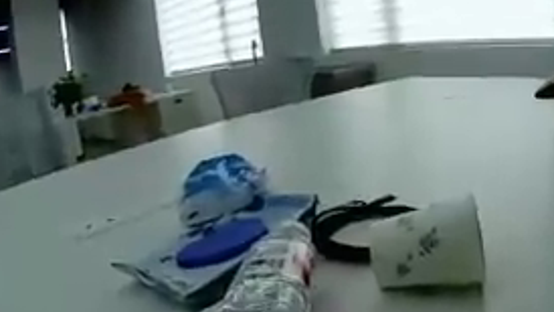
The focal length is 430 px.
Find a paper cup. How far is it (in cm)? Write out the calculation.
Location: (427, 248)
Endpoints: (370, 251), (479, 240)
Size in the image = sqrt((479 - 370)^2 + (251 - 240)^2) = 110 px
Actual size ≈ 8.2 cm
Distance from the camera = focal length * actual size / size in the image = 430 * 8.2 / 110 = 32.1 cm
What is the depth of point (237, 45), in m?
3.777
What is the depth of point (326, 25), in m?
3.077
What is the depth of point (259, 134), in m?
1.082
